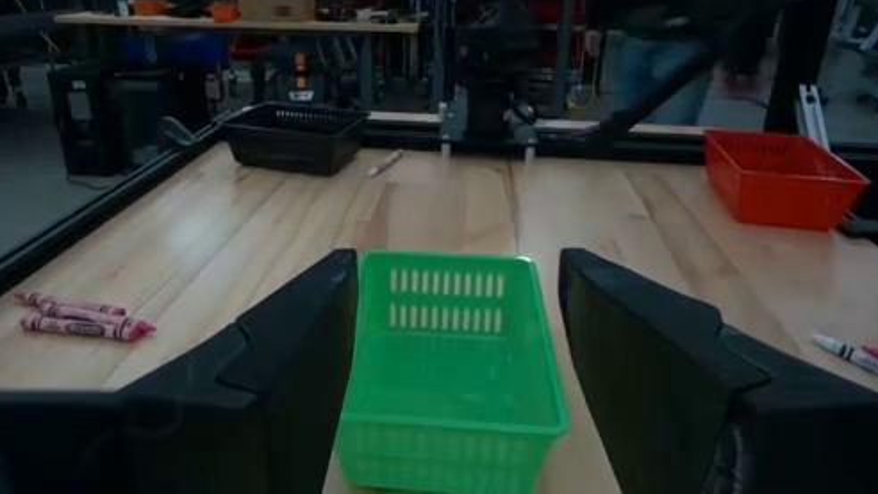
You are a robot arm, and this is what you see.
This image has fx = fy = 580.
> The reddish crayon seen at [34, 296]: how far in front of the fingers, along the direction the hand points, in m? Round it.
About 0.26 meters along the axis.
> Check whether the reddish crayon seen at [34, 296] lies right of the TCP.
No.
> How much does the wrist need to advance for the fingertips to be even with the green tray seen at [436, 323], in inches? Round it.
9 inches more.
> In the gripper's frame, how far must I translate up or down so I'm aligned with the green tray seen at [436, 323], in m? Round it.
You'd move 0.16 meters down.
